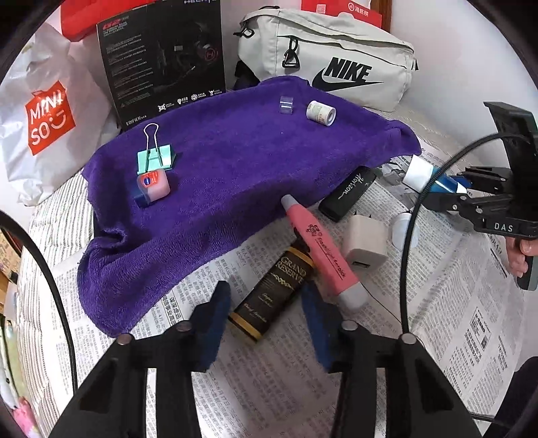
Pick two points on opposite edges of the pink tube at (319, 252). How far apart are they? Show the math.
True size ≈ 1.7 cm
Edges: (311, 258), (334, 243)
Apparent size = √((334 - 311)² + (258 - 243)²) = 27 px
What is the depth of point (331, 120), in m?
0.240
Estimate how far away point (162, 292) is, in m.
0.121
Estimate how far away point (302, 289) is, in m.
0.124
